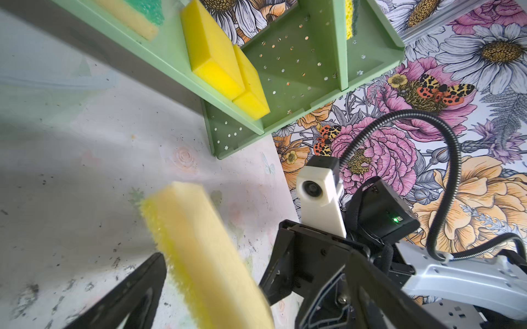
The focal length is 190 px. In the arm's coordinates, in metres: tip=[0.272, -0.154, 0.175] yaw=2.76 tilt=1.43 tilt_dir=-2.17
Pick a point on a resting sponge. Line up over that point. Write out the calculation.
Resting sponge: pixel (140, 14)
Spot straight below the gripper: (85, 312)
Offset right in the picture ≈ -0.115 m, ignoring height (the point only appears right of the landing spot because of the viewpoint)
Offset up in the picture ≈ 0.126 m
Picture right, in the arm's axes = (cos(yaw), sin(yaw)) = (cos(2.76), sin(2.76)) = (-0.928, 0.372)
Picture up, in the arm's axes = (-sin(yaw), cos(yaw)) = (-0.372, -0.928)
Move = offset right × picture right + offset up × picture up = -0.115 × (-0.928, 0.372) + 0.126 × (-0.372, -0.928) = (0.060, -0.160) m
New position = tip + move = (0.272, -0.154) + (0.060, -0.160) = (0.332, -0.314) m
Length of the move = √(0.060² + (-0.160)²) = 0.171 m
Lined up already (within 0.02 m)? 0.171 ≥ 0.02, so no
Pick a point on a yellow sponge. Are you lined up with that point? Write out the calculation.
Yellow sponge: pixel (209, 45)
Spot straight below the gripper: (85, 312)
Offset right in the picture ≈ -0.072 m, ignoring height (the point only appears right of the landing spot because of the viewpoint)
Offset up in the picture ≈ 0.180 m
Picture right, in the arm's axes = (cos(yaw), sin(yaw)) = (cos(2.76), sin(2.76)) = (-0.928, 0.372)
Picture up, in the arm's axes = (-sin(yaw), cos(yaw)) = (-0.372, -0.928)
Move = offset right × picture right + offset up × picture up = -0.072 × (-0.928, 0.372) + 0.180 × (-0.372, -0.928) = (0.000, -0.194) m
New position = tip + move = (0.272, -0.154) + (0.000, -0.194) = (0.272, -0.348) m
Length of the move = √(0.000² + (-0.194)²) = 0.194 m
Lined up (within 0.02 m)? 0.194 ≥ 0.02, so no
